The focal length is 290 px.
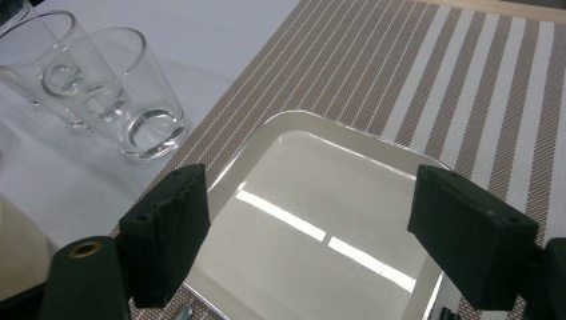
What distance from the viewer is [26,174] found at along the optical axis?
0.265m

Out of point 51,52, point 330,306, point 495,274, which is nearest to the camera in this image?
point 495,274

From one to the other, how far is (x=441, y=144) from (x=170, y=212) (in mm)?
211

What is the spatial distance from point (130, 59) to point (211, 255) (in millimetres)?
169

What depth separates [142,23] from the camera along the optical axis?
37.6cm

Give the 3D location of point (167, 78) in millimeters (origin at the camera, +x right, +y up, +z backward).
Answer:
(-122, 89, -309)

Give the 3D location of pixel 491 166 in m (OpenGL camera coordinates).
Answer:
(0.149, -0.003, -0.204)

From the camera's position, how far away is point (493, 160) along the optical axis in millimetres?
206

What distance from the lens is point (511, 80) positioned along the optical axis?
0.240m

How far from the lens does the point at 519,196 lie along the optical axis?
190 mm

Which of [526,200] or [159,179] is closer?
[526,200]

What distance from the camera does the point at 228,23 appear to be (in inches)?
13.66

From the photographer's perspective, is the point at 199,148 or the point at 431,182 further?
the point at 199,148

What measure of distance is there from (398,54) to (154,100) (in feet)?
0.732

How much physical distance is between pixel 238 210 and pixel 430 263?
0.430ft

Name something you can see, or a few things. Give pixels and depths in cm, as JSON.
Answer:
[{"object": "tray", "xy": [321, 220], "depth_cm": 20.0}]

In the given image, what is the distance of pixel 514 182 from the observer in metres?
0.196

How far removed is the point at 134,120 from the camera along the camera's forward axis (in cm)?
21.1
